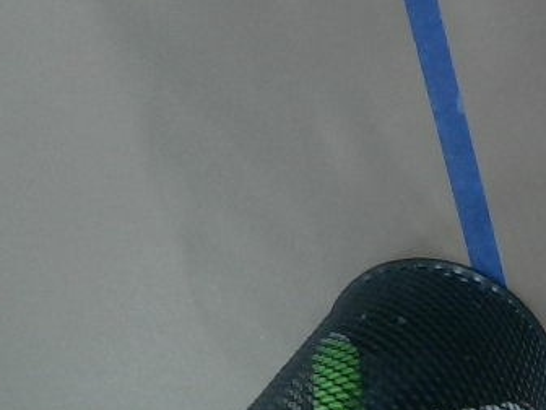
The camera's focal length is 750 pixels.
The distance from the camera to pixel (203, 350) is 30 cm.
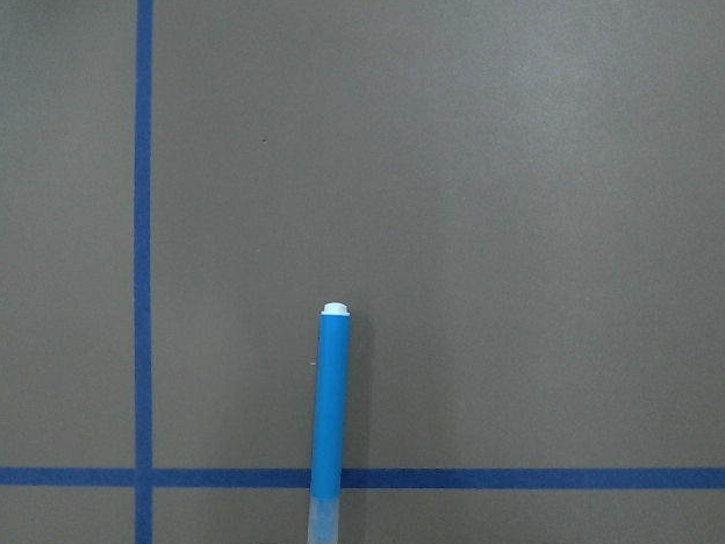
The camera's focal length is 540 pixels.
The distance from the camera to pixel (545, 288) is 28 cm.
